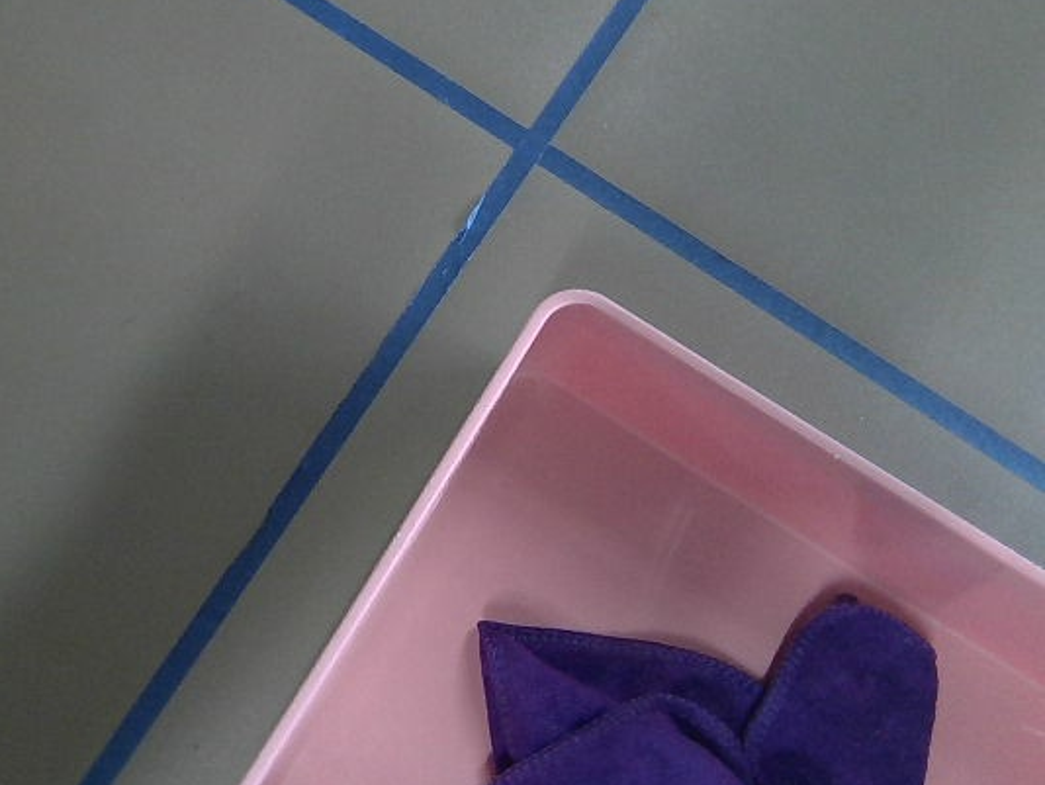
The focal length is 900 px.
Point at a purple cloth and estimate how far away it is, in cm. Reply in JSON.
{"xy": [625, 731], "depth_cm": 31.6}
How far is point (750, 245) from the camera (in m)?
0.374
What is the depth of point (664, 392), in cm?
29.8
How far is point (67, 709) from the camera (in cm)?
34.1
